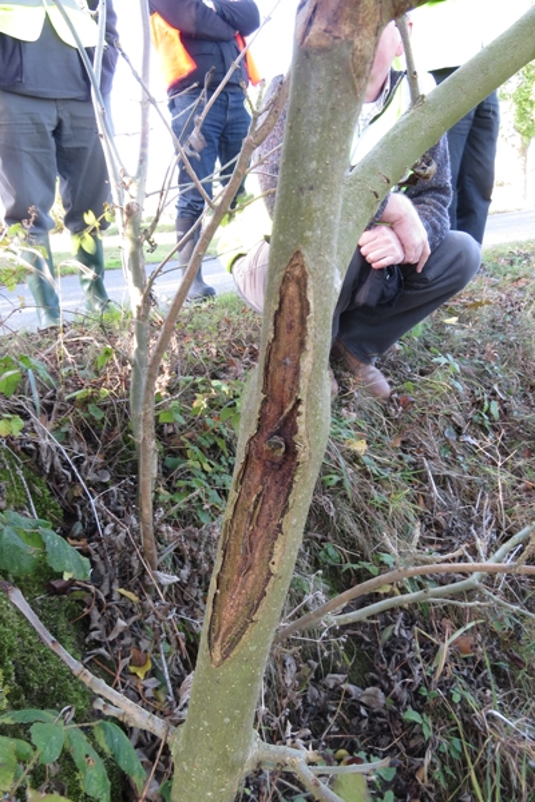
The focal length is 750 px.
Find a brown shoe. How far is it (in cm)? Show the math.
Location: (363, 372)
Edge pixels: (333, 345), (389, 396)
Size in the image = √((389 - 333)² + (396 - 345)²) = 76 px
Real size ≈ 22.0 cm
Depth = focal length · real size / size in the image = 750 · 22.0 / 76 = 217.1 cm
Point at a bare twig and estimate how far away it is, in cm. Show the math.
Location: (171, 326)
Edge pixels: (151, 567), (284, 82)
Size in the image = √((284 - 151)² + (567 - 82)²) = 503 px
Real size ≈ 84.6 cm
Depth = focal length · real size / size in the image = 750 · 84.6 / 503 = 126.1 cm
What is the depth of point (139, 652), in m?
1.38
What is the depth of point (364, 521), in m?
1.84
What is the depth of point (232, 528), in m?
1.04
